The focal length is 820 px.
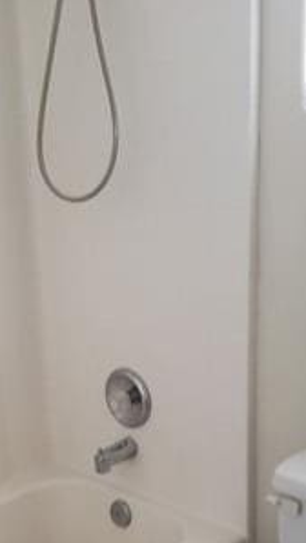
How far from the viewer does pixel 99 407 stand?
91.3 inches

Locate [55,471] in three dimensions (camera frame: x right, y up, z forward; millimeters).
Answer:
(-296, -606, 2444)

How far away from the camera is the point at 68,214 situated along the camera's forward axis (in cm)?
227

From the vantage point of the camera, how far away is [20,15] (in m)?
2.25

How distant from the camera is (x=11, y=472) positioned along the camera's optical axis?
2.39m

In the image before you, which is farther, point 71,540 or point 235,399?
point 71,540

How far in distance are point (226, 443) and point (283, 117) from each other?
0.78m

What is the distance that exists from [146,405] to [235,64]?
0.88m

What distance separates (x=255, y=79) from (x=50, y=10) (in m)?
0.64

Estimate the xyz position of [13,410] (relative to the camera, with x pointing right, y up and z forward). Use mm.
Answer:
(-410, -409, 2375)

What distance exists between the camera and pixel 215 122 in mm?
1900

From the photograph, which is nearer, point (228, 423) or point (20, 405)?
point (228, 423)

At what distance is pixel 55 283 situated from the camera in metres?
2.36

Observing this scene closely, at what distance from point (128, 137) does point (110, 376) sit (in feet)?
2.08

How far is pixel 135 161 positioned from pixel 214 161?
0.24m

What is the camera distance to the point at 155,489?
86.3 inches

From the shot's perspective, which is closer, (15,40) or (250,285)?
(250,285)

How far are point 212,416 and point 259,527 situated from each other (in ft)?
0.99

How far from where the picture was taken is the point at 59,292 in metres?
2.36

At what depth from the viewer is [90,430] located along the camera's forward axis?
2.36 m

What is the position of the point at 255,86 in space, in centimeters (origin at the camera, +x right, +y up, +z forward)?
(22, 39, 184)
